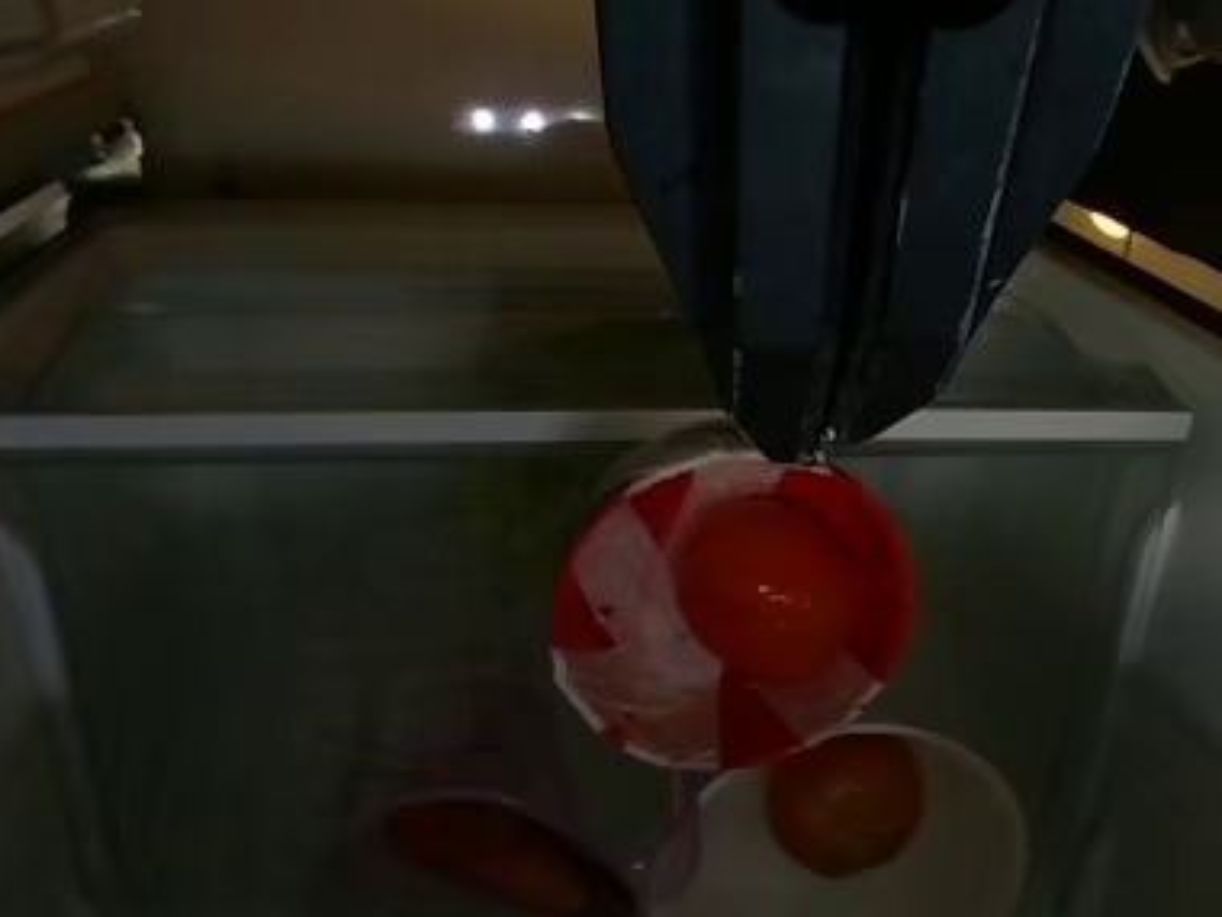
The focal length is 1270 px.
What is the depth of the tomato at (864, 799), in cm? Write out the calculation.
True size ≈ 6.9 cm
Edge pixels: (771, 827), (922, 782)
Size in pixels = √((922 - 771)² + (827 - 782)²) = 158 px
Distance from the camera = focal length × true size / size in pixels = 1270 × 6.9 / 158 = 55.5 cm
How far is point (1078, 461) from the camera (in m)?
0.540
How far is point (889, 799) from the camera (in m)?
0.545
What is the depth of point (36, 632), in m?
0.510
